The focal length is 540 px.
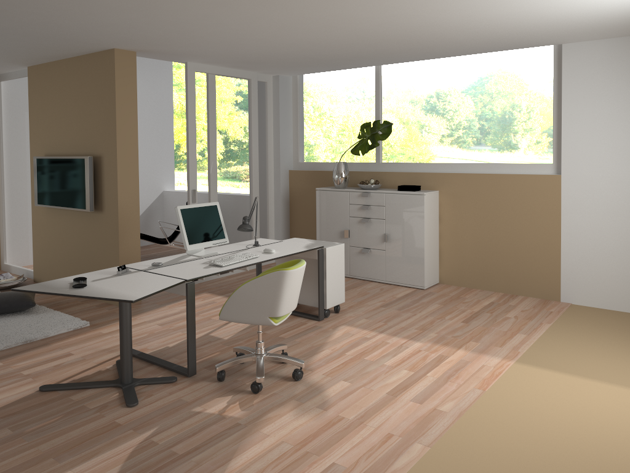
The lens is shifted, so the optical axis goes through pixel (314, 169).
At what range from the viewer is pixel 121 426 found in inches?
123

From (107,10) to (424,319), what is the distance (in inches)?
148

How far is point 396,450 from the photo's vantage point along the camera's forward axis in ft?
9.34

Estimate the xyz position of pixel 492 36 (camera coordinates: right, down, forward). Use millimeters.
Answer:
(1654, -1242, 5045)

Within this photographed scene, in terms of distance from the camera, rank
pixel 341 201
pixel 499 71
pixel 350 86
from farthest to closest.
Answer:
pixel 350 86
pixel 341 201
pixel 499 71

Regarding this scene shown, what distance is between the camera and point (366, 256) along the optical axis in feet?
21.4

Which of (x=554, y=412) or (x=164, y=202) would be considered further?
(x=164, y=202)

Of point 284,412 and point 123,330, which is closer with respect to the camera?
point 284,412

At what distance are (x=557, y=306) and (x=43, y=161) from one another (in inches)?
226

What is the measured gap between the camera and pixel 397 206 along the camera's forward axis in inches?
246

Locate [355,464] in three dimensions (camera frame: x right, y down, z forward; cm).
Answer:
(20, 148, 273)

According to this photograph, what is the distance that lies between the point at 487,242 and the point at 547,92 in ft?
5.71

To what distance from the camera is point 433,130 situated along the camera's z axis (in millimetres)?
6468

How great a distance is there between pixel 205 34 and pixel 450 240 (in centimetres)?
355

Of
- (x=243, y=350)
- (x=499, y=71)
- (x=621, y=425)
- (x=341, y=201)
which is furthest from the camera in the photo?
(x=341, y=201)

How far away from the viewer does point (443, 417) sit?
125 inches

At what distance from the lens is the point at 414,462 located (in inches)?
108

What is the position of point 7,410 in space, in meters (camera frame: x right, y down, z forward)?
(-1.89, 1.48, 3.33)

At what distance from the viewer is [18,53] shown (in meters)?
5.71

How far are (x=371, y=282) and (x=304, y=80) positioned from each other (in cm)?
296

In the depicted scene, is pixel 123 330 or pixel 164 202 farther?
pixel 164 202

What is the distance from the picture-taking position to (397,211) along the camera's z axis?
6.25 metres

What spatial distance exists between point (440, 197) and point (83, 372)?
162 inches
